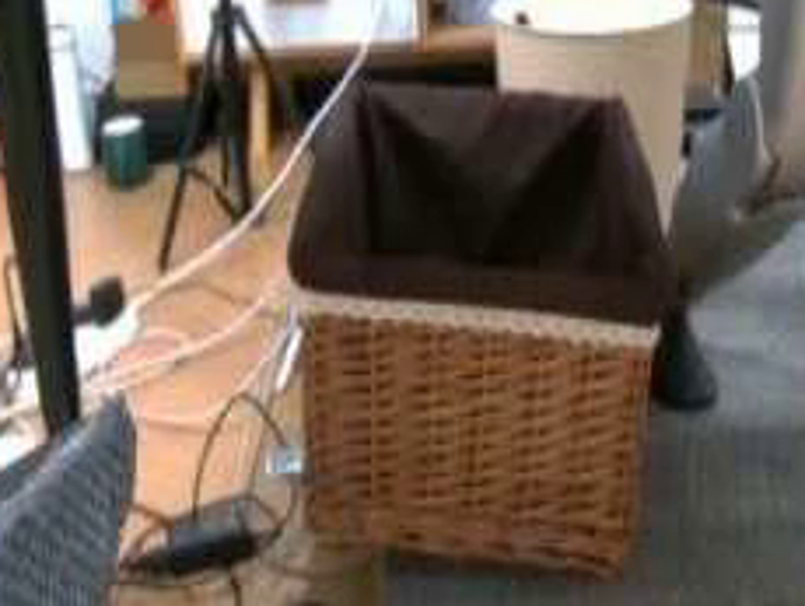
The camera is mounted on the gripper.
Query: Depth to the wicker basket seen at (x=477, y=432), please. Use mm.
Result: 986
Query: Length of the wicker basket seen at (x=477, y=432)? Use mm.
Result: 294
